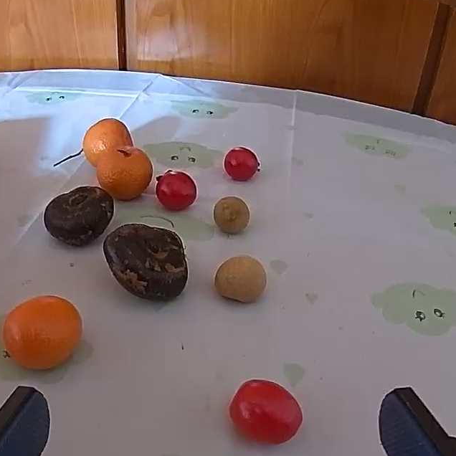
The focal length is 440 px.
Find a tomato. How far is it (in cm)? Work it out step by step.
Position in the image: (264, 412)
Edges: (251, 439), (281, 386)
Size in the image = sqrt((281 - 251)**2 + (439 - 386)**2) = 61 px
Actual size ~ 2.6 cm
Depth = focal length * actual size / size in the image = 440 * 2.6 / 61 = 18.8 cm
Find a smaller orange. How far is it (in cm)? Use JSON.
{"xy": [44, 328], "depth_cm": 19.0}
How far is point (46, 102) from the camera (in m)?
0.429
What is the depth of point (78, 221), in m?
0.257
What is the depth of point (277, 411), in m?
0.173
